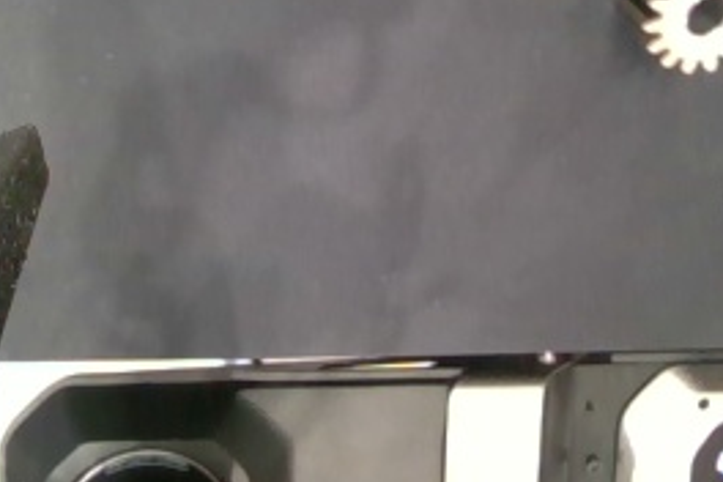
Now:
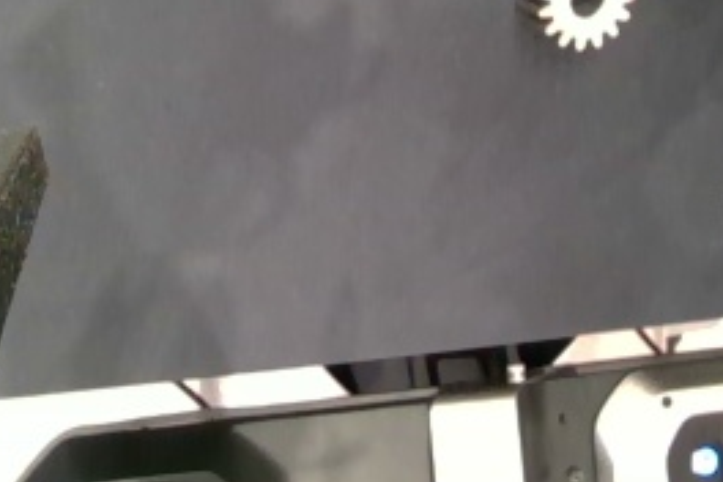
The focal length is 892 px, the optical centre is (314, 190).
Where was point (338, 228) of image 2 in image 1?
[372, 228]
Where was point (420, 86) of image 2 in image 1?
[488, 85]
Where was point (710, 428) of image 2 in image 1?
out of view
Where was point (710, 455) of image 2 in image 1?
out of view
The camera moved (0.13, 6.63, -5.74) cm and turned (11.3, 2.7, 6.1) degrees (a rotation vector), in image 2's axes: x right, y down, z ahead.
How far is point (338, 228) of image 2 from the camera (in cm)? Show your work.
Same point in image 1: (372, 228)
Lens distortion: small
Corrected for the turn = (372, 228) rotated by (-11.3, -2.7, -6.1) degrees = (344, 403)
Parallax in y = 403 − 228 = 175 px
Pixels from centre = 403 − 190 = 213 px
Depth = (focal length × move down − pixels from centre × move ahead) / parallax = (892 × 6.63 − 213 × (-5.74)) / 175 = (5913.96 − (-1222.62)) / 175 = 7136.58 / 175 = 40.8 cm
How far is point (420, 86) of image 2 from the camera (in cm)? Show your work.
Same point in image 1: (488, 85)
Lens distortion: small
Corrected for the turn = (488, 85) rotated by (-11.3, -2.7, -6.1) degrees = (441, 246)
Parallax in y = 246 − 86 = 160 px
Pixels from centre = 246 − 190 = 56 px
Depth = (focal length × move down − pixels from centre × move ahead) / parallax = (892 × 6.63 − 56 × (-5.74)) / 160 = (5913.96 − (-321.44)) / 160 = 6235.4 / 160 = 39.0 cm
